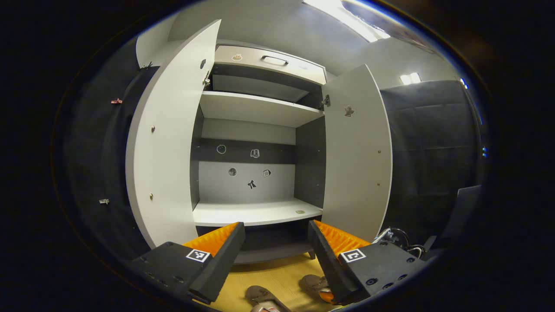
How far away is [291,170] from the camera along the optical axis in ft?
2.585

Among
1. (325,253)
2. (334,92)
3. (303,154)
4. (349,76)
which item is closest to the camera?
(325,253)

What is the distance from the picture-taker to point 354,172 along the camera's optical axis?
1.312ft

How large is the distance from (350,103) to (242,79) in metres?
0.496

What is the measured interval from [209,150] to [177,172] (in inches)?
16.55

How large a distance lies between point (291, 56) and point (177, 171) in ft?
2.377

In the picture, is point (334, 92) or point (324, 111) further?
point (324, 111)

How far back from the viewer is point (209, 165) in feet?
2.052

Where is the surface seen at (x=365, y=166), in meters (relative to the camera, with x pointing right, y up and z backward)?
(0.266, -0.026, -0.360)

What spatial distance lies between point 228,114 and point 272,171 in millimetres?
407

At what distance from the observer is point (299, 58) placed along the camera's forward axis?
0.528 m

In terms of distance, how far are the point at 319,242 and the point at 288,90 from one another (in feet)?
2.465

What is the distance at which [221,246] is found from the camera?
0.091m

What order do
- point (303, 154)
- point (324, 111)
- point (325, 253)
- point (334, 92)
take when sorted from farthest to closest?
point (303, 154) > point (324, 111) > point (334, 92) > point (325, 253)

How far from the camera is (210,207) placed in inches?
19.82

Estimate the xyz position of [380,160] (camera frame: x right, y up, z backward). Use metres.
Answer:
(0.288, -0.005, -0.310)

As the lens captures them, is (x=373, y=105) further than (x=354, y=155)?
No

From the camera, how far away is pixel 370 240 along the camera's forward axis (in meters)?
0.278

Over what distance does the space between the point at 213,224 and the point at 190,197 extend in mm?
121

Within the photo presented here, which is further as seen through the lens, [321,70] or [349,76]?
[321,70]

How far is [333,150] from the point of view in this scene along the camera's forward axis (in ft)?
1.640

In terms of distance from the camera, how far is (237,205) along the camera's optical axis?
579 mm

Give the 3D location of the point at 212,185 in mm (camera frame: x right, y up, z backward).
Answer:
(-322, -150, -624)
